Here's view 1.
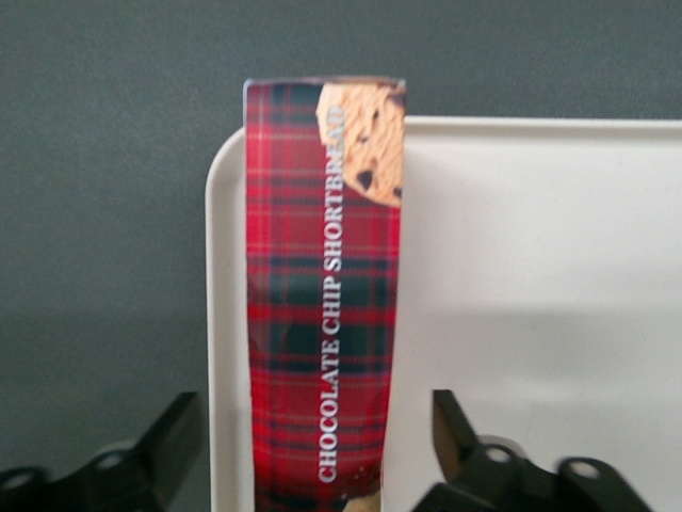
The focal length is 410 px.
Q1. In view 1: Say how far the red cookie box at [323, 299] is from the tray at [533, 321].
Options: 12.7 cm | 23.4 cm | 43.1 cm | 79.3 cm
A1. 12.7 cm

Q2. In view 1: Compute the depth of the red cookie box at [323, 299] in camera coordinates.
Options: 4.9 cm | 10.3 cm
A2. 10.3 cm

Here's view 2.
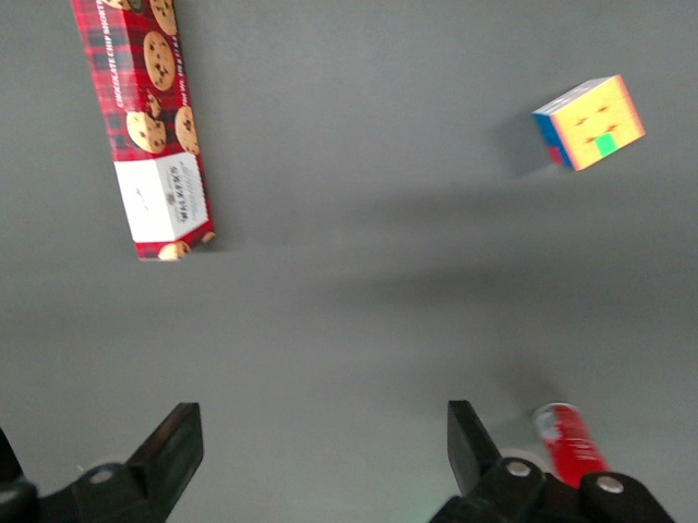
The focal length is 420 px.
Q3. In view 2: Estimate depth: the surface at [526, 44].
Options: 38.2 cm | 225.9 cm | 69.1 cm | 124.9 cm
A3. 38.2 cm

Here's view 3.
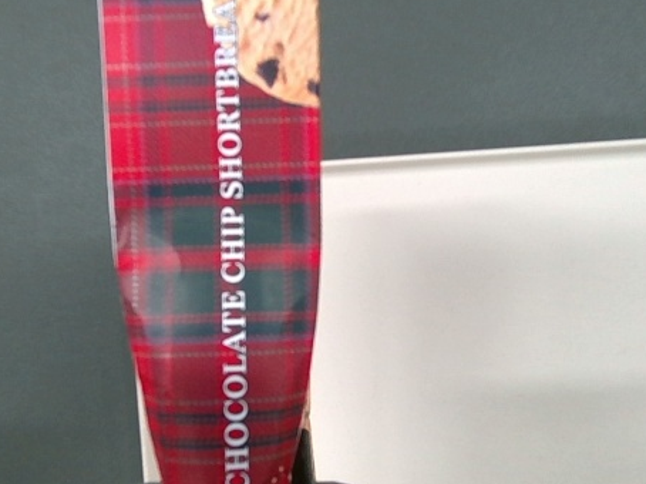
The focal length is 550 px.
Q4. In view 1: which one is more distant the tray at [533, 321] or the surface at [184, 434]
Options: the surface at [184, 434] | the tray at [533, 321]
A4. the tray at [533, 321]

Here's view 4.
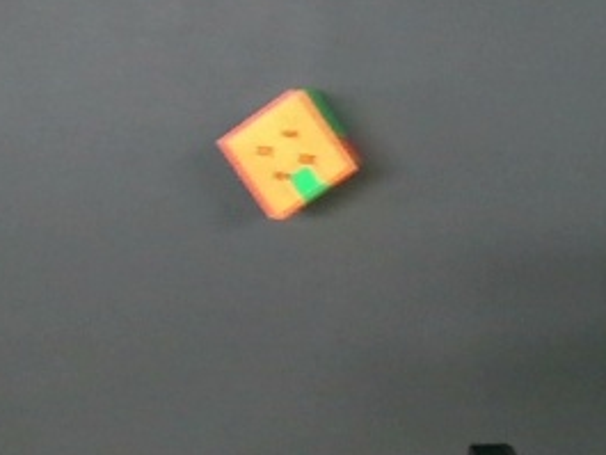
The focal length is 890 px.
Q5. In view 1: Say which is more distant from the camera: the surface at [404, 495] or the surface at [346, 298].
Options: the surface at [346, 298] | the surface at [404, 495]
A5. the surface at [404, 495]

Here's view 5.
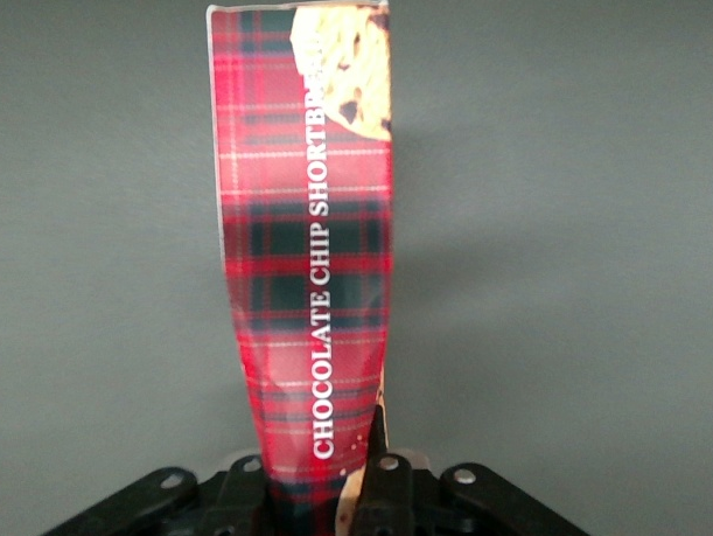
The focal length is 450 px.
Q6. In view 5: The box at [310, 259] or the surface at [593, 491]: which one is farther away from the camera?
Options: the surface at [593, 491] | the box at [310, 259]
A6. the surface at [593, 491]

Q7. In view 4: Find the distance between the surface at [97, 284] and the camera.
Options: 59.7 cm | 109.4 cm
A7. 59.7 cm

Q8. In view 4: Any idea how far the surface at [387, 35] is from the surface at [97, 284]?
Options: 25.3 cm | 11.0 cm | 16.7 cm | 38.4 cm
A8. 25.3 cm

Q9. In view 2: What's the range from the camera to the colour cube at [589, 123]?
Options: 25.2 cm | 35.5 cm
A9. 35.5 cm

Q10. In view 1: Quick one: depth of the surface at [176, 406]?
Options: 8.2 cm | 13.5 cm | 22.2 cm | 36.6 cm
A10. 13.5 cm

